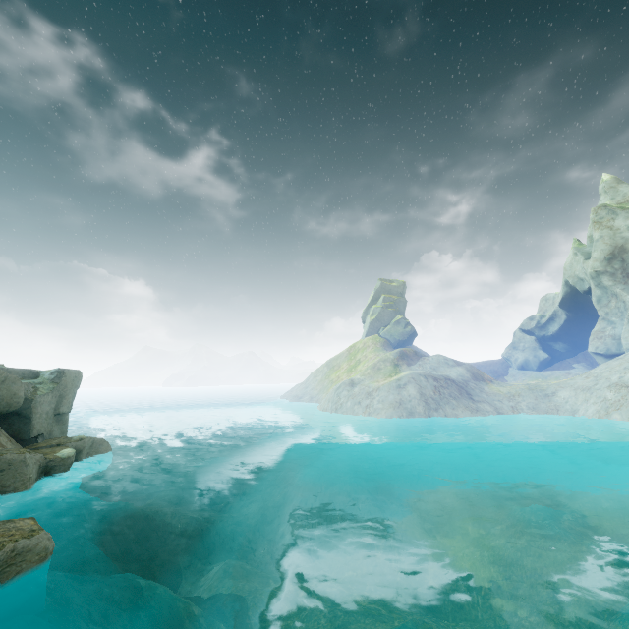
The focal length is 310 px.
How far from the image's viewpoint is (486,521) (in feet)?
65.7

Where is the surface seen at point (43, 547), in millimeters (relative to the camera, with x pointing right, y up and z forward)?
(-6605, -5694, 7672)

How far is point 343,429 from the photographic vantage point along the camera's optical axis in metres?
34.1

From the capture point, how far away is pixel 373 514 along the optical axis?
21.6 meters

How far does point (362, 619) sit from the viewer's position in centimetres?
1330

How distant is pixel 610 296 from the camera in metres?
41.9

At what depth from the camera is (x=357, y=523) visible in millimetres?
21484

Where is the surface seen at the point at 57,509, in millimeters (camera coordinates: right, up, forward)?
(-12577, -9547, 15391)

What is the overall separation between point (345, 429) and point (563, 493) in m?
18.5

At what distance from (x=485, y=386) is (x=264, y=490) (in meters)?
27.8

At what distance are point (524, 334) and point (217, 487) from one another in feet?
187

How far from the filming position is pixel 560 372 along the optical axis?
170ft

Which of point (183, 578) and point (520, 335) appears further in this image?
point (520, 335)

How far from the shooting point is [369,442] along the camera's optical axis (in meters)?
28.7

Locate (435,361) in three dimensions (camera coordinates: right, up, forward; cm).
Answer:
(1681, -647, 4356)

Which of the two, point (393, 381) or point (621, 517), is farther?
point (393, 381)

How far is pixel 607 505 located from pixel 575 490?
1817 millimetres

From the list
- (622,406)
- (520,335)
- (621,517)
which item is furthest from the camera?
(520,335)

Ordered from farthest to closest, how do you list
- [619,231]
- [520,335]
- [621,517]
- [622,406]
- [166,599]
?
1. [520,335]
2. [619,231]
3. [622,406]
4. [621,517]
5. [166,599]

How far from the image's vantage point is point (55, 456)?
15.4 m

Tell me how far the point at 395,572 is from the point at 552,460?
48.2 feet

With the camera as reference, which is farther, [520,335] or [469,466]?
[520,335]

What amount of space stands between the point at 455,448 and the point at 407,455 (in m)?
3.96
